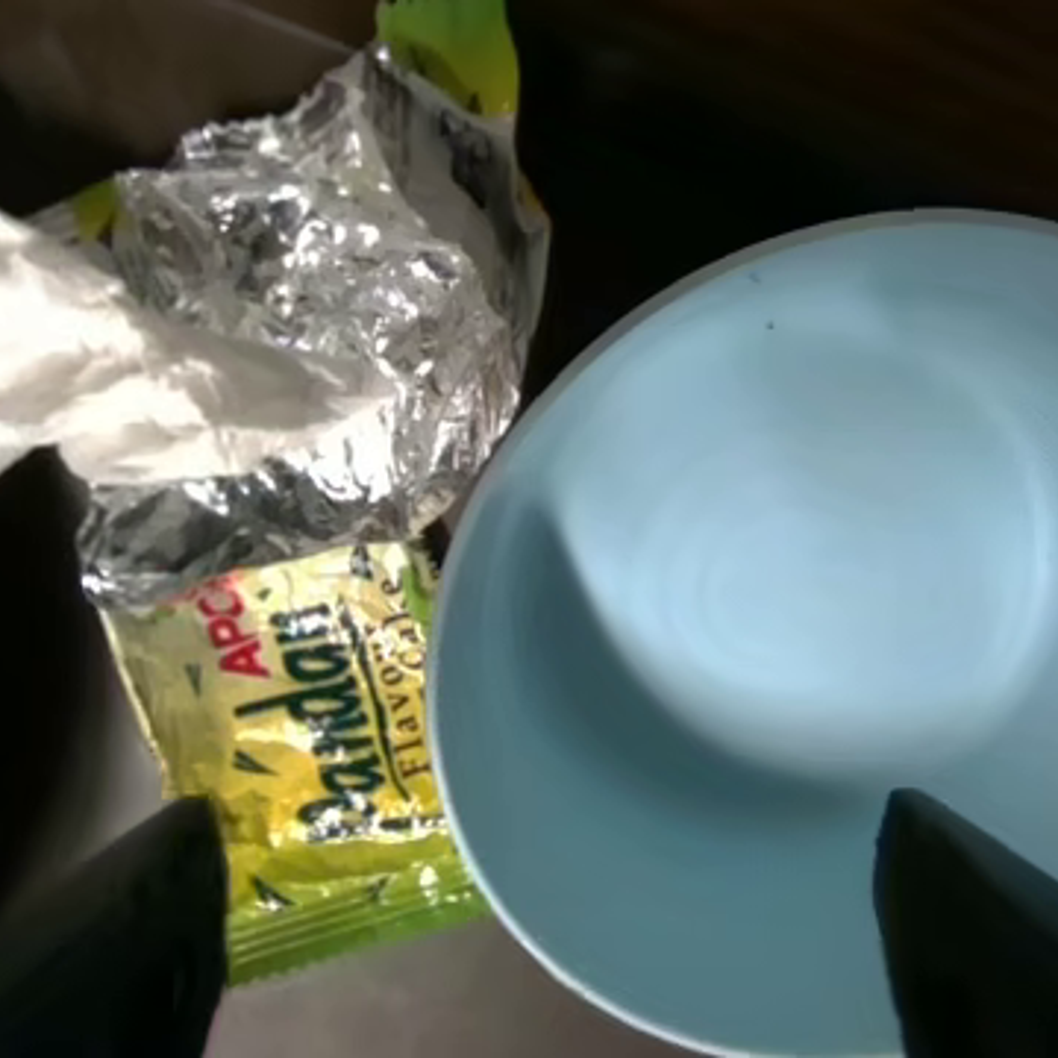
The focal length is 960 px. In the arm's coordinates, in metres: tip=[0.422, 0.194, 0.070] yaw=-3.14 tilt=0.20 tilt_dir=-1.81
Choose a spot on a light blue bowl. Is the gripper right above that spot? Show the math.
Light blue bowl: pixel (906, 527)
Spot straight below the gripper: (512, 670)
Error right in the image ≈ 0.069 m
Error up in the image ≈ 0.018 m
Image right, in the arm's axes = (cos(yaw), sin(yaw)) = (cos(-3.14), sin(-3.14)) = (-1.000, -0.002)
Image up, in the arm's axes = (-sin(yaw), cos(yaw)) = (0.002, -1.000)
Move = error right × image right + error up × image up = 0.069 × (-1.000, -0.002) + 0.018 × (0.002, -1.000) = (-0.069, -0.018) m
Target = tip + move = (0.422, 0.194) + (-0.069, -0.018) = (0.353, 0.176) m
Length of the move = √((-0.069)² + (-0.018)²) = 0.071 m
Lined up (within 0.02 m)? 0.071 ≥ 0.02, so no
